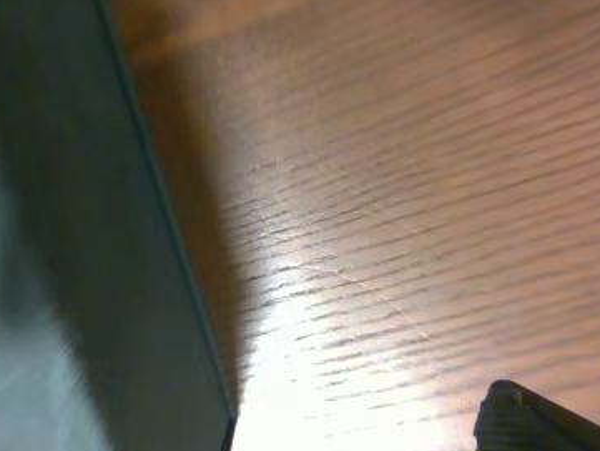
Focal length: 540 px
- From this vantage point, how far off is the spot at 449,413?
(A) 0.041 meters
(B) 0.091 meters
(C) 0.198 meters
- C
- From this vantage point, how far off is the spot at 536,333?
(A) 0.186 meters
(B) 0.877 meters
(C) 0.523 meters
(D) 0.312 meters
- A
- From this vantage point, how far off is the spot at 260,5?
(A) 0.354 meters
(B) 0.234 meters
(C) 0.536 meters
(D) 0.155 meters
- D
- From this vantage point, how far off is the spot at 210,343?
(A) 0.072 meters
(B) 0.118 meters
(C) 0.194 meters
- C
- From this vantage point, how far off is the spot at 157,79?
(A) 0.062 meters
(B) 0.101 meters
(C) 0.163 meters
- C
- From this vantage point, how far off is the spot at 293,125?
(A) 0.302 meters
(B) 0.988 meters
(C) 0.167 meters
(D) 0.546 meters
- C
